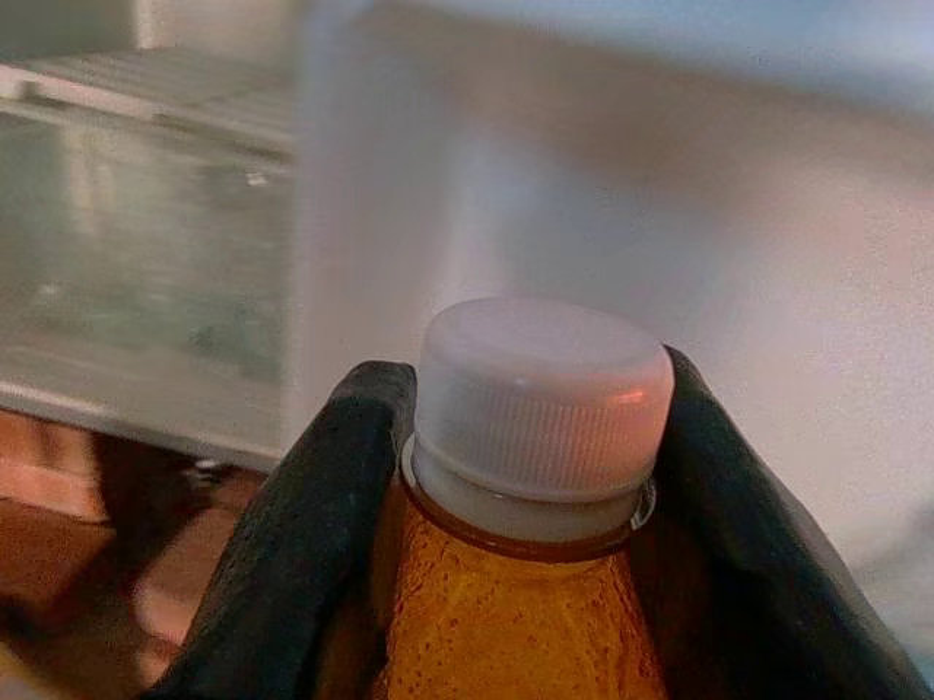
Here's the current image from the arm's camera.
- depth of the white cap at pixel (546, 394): 2.3 inches
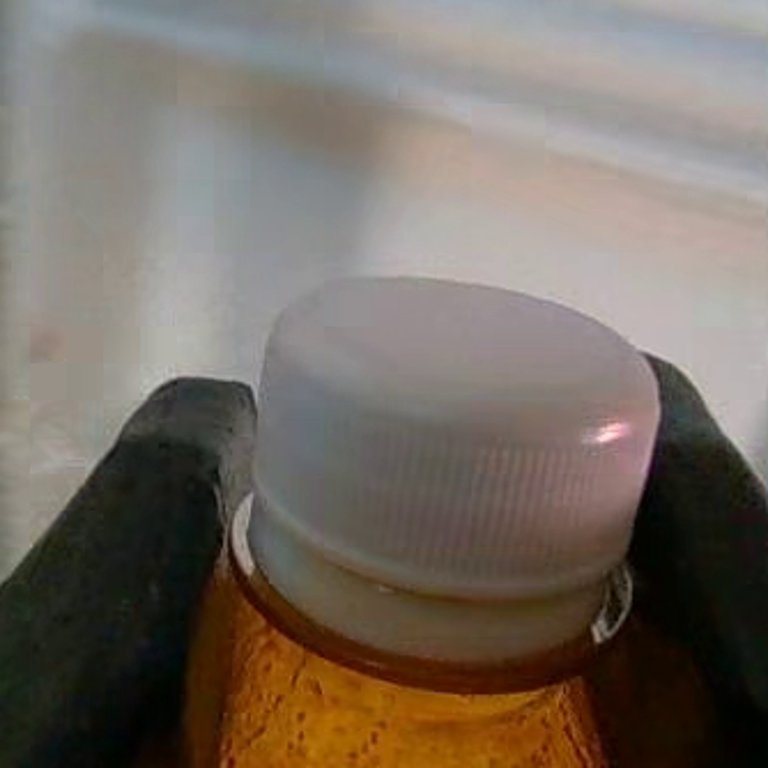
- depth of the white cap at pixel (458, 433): 2.4 inches
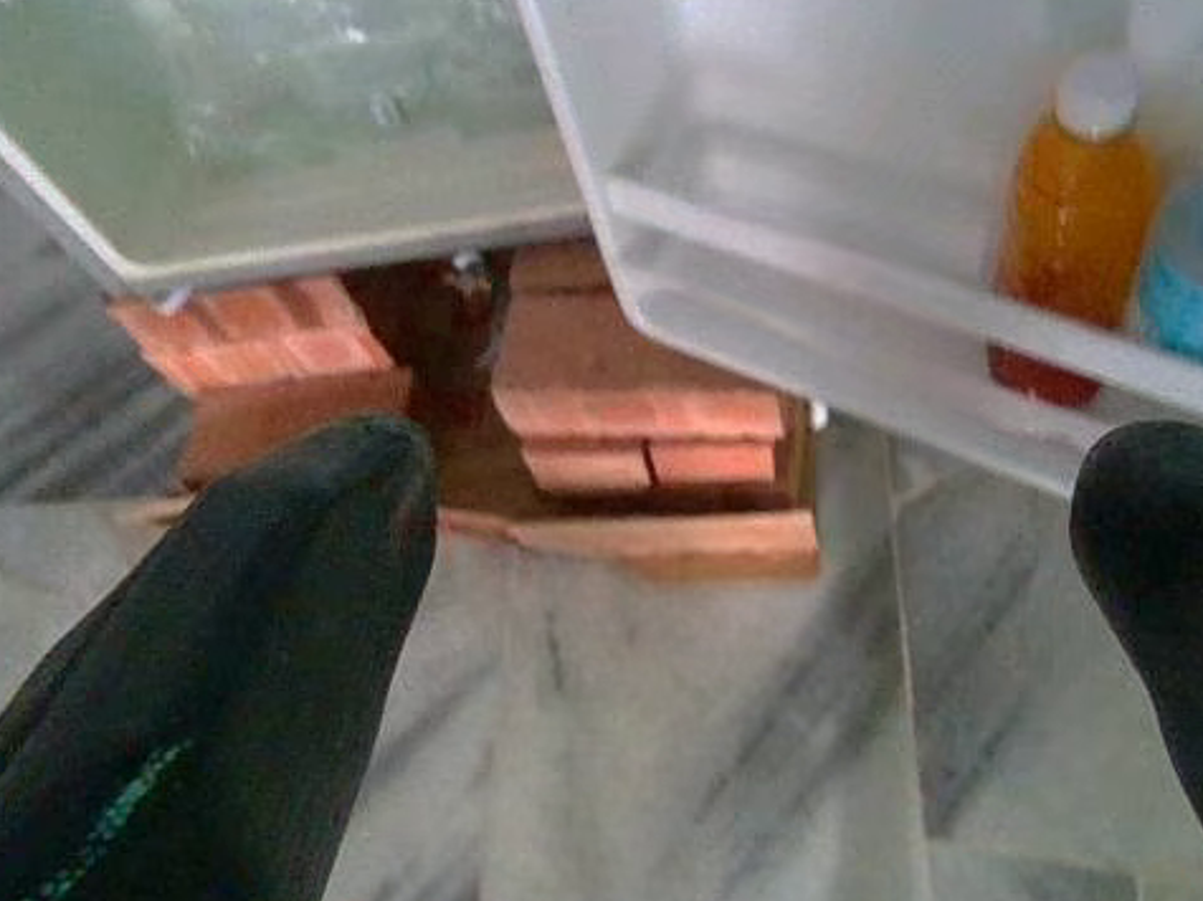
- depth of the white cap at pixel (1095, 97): 15.3 inches
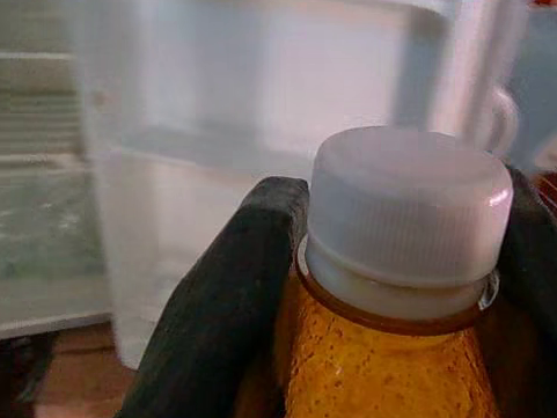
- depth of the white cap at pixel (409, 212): 2.3 inches
